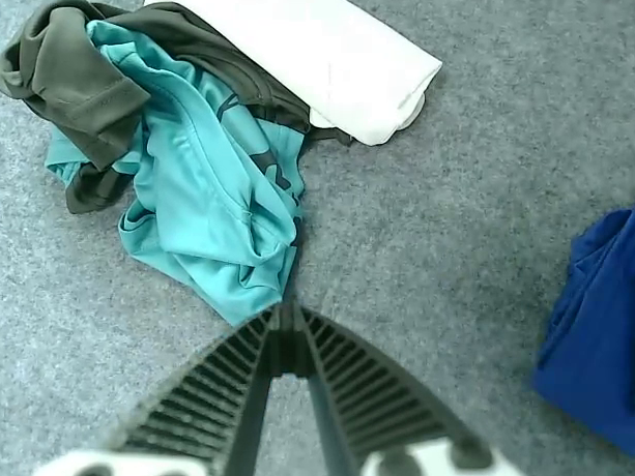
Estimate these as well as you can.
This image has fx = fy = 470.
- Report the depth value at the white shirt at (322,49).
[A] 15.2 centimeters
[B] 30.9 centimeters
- [B]
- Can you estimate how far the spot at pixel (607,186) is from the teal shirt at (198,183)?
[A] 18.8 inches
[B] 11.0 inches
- [B]
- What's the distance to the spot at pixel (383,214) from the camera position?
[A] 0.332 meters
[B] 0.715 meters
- [A]
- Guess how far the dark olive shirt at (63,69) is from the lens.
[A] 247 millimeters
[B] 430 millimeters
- [A]
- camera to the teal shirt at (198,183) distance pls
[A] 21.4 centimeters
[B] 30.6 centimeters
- [B]
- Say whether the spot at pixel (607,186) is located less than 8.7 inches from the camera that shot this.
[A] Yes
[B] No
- [B]
